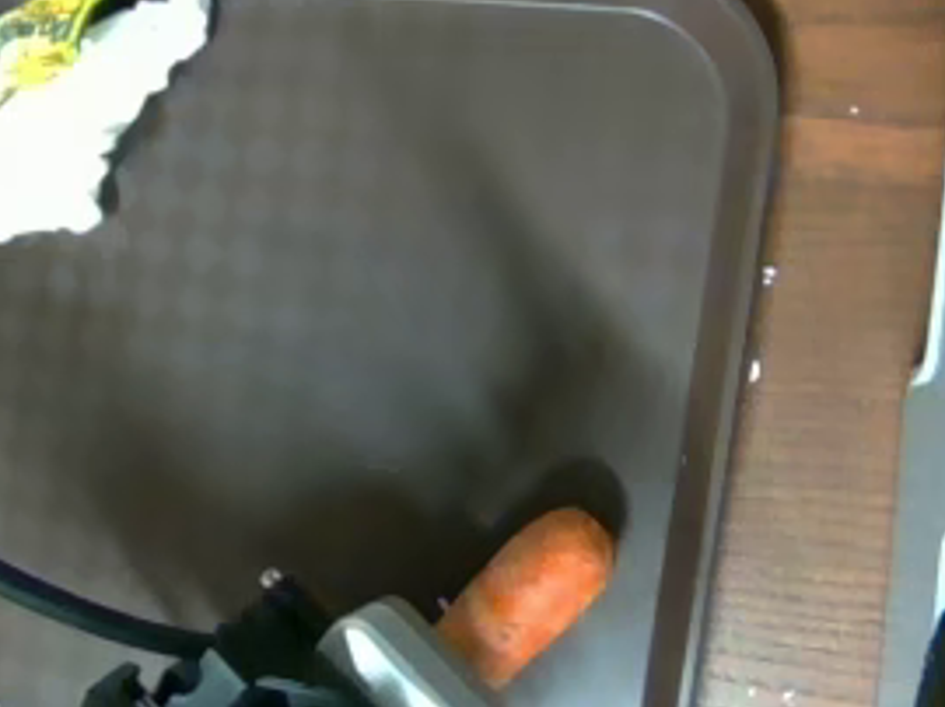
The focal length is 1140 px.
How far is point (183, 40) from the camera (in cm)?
38.7
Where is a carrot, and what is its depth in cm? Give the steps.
Position in the image: (544, 579)
Opposite edges: (496, 558), (568, 629)
Size in the image = √((568 − 496)² + (629 − 558)²) = 101 px
True size ≈ 2.8 cm
Depth = focal length × true size / size in the image = 1140 × 2.8 / 101 = 31.6 cm
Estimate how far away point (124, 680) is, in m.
0.291
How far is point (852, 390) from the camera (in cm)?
32.2
